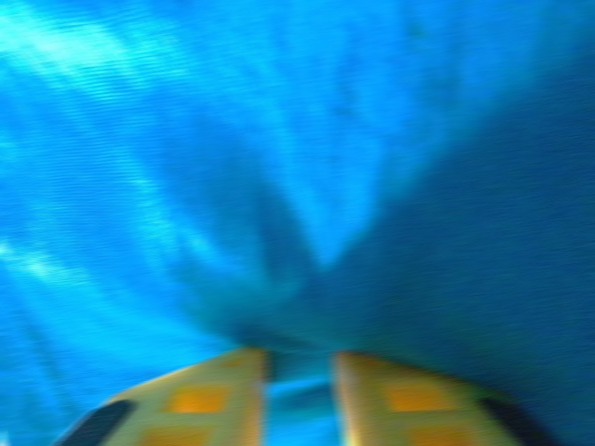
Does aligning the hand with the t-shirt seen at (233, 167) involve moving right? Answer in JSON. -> {"value": false}
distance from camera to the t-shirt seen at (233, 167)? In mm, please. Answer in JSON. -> {"value_mm": 67}
